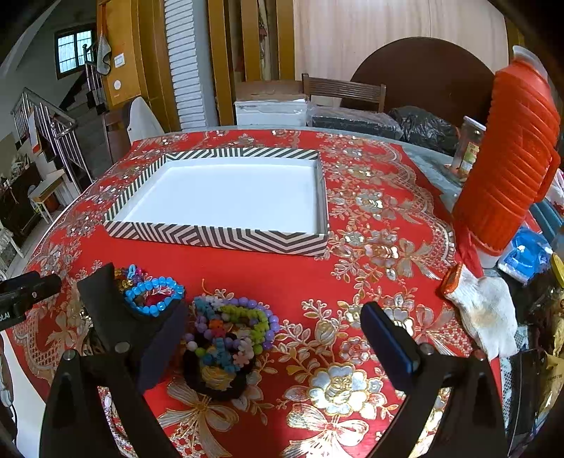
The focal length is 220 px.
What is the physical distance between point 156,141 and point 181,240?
21.74 inches

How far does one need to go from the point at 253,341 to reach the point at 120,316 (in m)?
0.12

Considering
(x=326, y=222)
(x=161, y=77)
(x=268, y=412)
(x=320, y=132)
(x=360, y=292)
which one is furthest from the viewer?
(x=161, y=77)

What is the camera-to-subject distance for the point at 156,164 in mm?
384

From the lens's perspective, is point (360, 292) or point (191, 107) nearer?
point (360, 292)

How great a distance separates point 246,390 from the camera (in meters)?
0.15

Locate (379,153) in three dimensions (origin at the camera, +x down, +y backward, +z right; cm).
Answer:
(-21.8, -46.1, 26.9)

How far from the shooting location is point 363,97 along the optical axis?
754 millimetres

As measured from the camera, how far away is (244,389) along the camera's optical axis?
0.14 meters

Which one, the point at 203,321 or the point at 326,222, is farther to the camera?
the point at 326,222

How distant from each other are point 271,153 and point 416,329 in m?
0.37

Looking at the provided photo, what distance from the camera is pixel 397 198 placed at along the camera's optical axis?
1.068 feet

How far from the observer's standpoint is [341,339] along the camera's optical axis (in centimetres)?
17.6

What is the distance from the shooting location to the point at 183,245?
0.27 meters

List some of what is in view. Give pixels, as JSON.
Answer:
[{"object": "bead bracelets", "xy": [229, 327]}]

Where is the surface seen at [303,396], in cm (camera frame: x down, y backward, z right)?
(12.7, -14.2, 2.6)

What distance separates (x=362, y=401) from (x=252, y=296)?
14.7cm

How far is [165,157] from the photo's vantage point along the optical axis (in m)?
0.41
